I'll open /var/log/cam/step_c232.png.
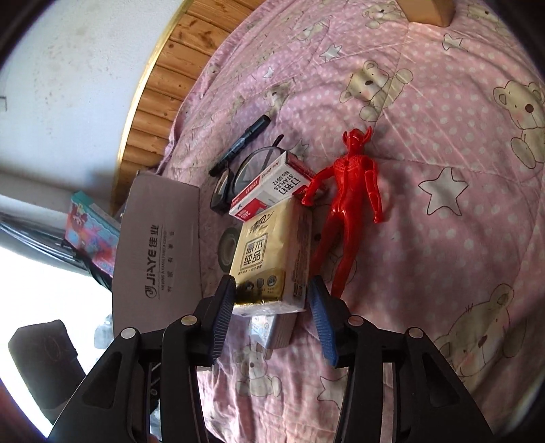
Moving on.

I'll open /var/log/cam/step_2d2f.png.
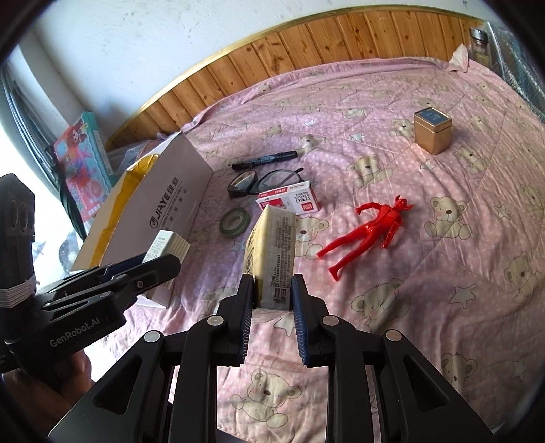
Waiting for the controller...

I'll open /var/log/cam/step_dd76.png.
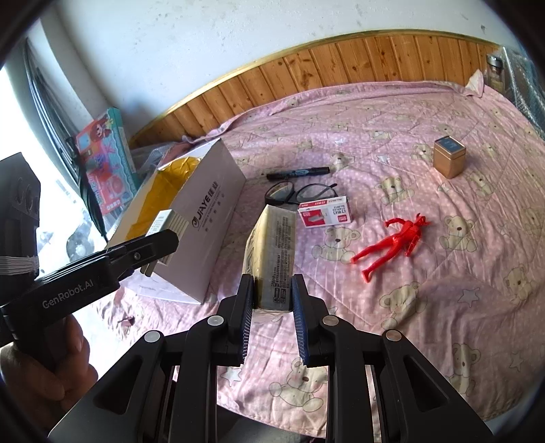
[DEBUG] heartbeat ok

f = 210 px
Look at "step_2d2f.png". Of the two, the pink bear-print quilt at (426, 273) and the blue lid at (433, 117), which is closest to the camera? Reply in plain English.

That would be the pink bear-print quilt.

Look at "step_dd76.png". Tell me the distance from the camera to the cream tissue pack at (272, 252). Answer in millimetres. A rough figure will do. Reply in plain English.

Maybe 129 mm.

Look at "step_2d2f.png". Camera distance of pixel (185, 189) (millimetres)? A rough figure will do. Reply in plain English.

That's 350 mm.

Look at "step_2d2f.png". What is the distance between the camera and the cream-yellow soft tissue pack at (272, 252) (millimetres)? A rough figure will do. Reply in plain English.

It's roughly 129 mm from the lens.

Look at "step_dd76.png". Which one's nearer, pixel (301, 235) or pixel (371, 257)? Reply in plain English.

It's pixel (371, 257).

